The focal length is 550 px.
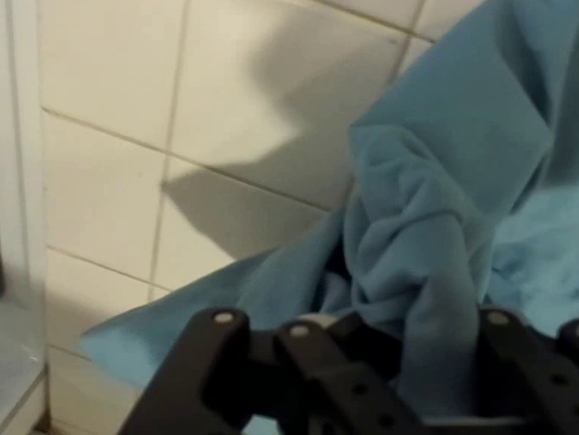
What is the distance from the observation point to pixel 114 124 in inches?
13.61

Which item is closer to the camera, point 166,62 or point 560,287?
point 560,287

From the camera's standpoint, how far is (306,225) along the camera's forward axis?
34.5cm

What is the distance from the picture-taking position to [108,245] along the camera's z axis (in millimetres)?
405

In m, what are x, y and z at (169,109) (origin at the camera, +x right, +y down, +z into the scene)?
(-0.070, -0.063, 0.328)

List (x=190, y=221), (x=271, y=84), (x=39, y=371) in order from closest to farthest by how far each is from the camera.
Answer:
(x=271, y=84)
(x=190, y=221)
(x=39, y=371)

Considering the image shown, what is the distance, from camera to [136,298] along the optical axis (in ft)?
1.401

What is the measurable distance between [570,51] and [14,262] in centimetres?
41.4

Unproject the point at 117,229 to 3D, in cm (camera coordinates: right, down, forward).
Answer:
(-11.9, 0.9, 39.4)

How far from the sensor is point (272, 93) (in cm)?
30.4

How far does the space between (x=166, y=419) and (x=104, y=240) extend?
0.329 metres

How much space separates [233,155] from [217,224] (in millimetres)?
54

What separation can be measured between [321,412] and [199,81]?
0.246m

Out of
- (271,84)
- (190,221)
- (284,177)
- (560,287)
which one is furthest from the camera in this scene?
(190,221)

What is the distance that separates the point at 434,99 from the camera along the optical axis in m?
0.187

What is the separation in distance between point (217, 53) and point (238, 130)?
0.044 m

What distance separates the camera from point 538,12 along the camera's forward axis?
0.656 ft

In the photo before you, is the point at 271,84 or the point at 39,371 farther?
the point at 39,371

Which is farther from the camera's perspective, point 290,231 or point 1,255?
point 1,255

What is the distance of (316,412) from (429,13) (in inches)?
8.42

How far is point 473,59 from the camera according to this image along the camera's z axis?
0.628ft

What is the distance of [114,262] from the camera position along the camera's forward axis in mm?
413

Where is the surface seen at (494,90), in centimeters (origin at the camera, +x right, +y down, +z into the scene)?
(7.1, -4.4, 18.8)
